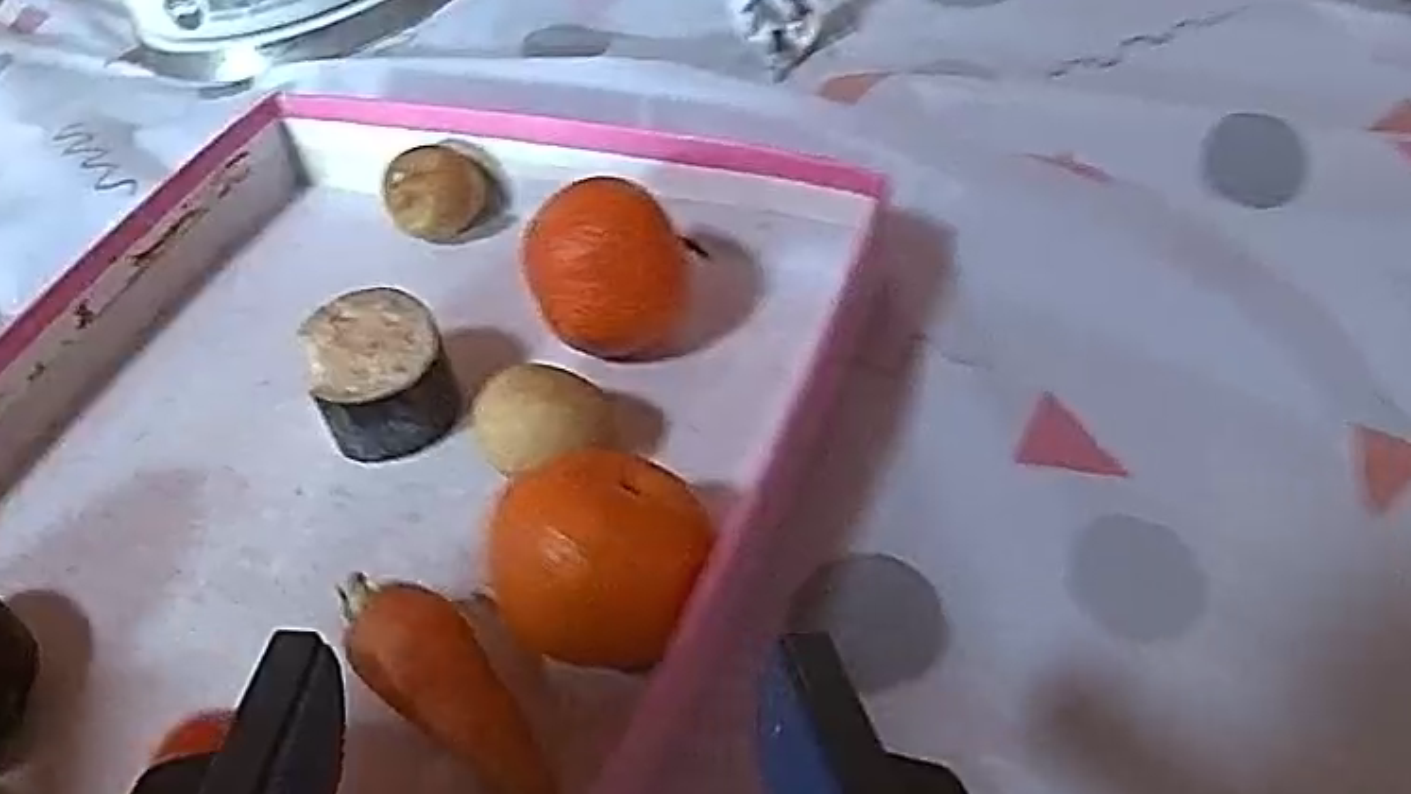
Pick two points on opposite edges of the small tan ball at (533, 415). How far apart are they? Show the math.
Actual size ~ 2.9 cm
Edges: (472, 434), (609, 393)
Apparent size = sqrt((609 - 472)**2 + (434 - 393)**2) = 143 px
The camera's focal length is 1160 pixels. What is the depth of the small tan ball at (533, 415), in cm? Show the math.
Depth = focal length * actual size / apparent size = 1160 * 2.9 / 143 = 23.5 cm
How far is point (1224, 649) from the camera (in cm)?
18.7
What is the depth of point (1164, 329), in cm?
24.9
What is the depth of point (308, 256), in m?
0.318
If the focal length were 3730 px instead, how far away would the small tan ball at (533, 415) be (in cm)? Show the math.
Depth = focal length * actual size / apparent size = 3730 * 2.9 / 143 = 75.6 cm
